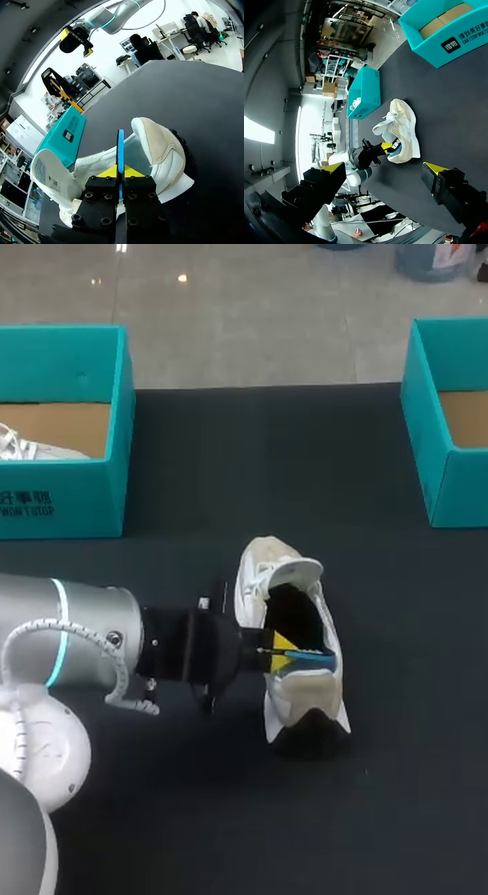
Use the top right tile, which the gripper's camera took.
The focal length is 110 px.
Q: Compared to the spot at pixel (457, 143), how much farther from the lens is the spot at pixel (381, 101)?
A: 461 mm.
Q: i need the depth for the shoe at (403, 130)
A: 376 mm.
Q: How far does the camera sit from the spot at pixel (331, 110)?
A: 4654 mm.
Q: What's the straight distance from the shoe at (403, 130) over to the spot at pixel (302, 119)?
A: 5117 mm.
Q: I'd like to know how much farther the spot at pixel (302, 119) is than the spot at pixel (453, 88) from where the camera is.
A: 4160 mm.
Q: What's the extra depth of the spot at pixel (373, 62) beyond the spot at pixel (417, 98)?
A: 2520 mm.
Q: How much is the distance from the spot at pixel (331, 110) to the spot at pixel (457, 143)?
A: 4832 mm.
